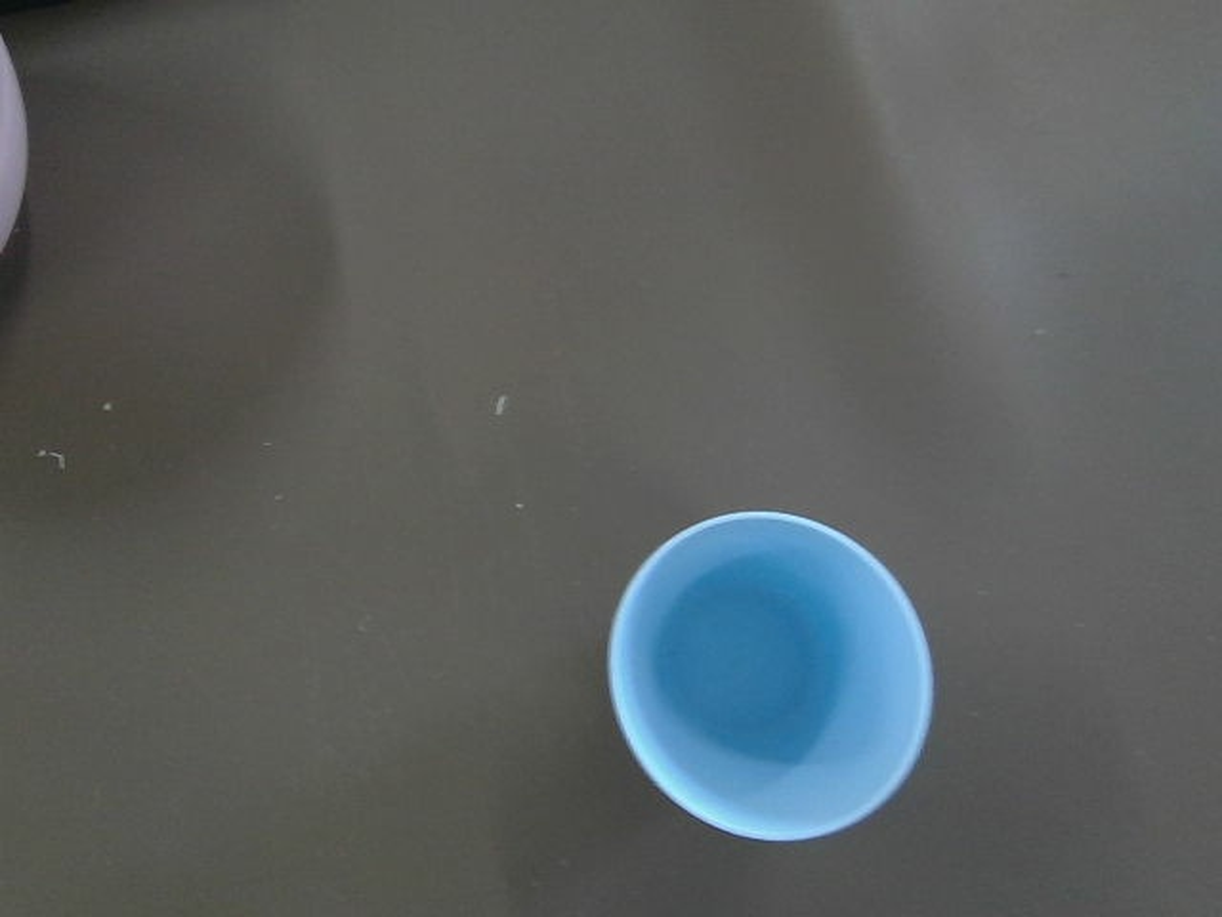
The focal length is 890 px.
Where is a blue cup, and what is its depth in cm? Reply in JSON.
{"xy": [774, 673], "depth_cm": 26.4}
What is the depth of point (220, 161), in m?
0.333
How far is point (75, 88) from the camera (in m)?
0.343
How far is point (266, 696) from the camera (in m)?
0.294
